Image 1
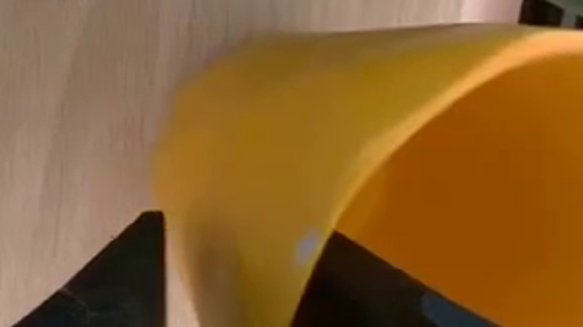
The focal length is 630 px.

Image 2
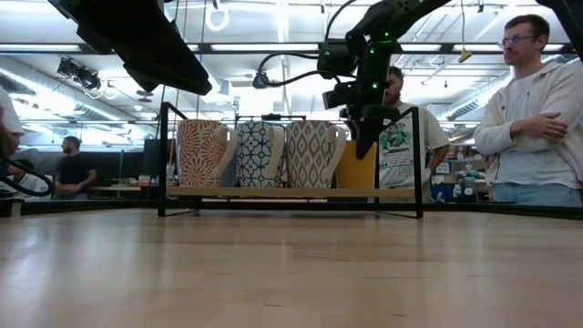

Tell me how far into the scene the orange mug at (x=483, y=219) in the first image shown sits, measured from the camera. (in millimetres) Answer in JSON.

{"estimate_mm": 155}

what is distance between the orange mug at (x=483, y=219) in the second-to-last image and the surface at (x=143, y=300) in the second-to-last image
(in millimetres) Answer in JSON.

{"estimate_mm": 103}

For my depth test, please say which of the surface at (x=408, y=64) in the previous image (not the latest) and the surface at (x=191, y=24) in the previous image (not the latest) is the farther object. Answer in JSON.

{"estimate": "surface at (x=191, y=24) in the previous image (not the latest)"}

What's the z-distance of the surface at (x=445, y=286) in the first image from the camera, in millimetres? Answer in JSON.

{"estimate_mm": 161}

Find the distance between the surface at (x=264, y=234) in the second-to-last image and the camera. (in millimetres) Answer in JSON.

{"estimate_mm": 90}

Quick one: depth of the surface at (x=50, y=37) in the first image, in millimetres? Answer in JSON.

{"estimate_mm": 147}

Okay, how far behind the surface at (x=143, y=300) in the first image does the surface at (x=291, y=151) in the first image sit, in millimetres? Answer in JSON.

{"estimate_mm": 24}

